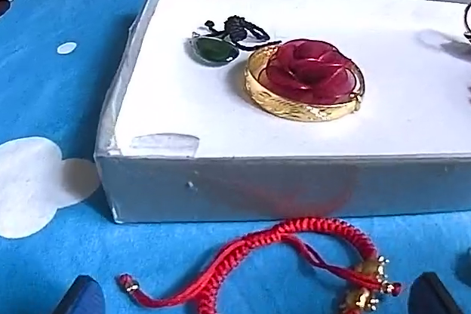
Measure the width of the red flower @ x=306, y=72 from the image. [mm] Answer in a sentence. It's about 43mm across.
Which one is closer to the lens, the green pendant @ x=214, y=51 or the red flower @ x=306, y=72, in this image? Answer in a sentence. The red flower is closer.
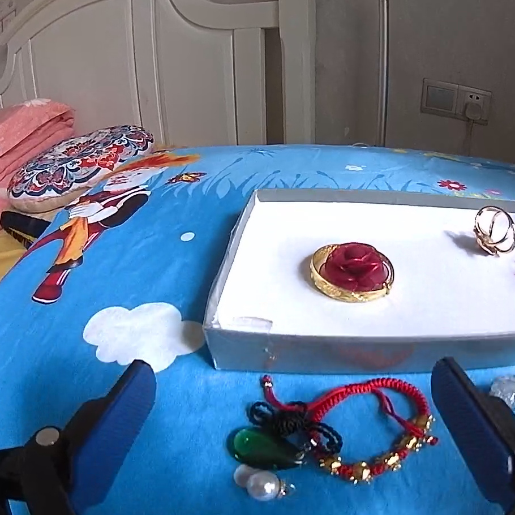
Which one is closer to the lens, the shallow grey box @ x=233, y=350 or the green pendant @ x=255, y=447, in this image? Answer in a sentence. The green pendant is closer.
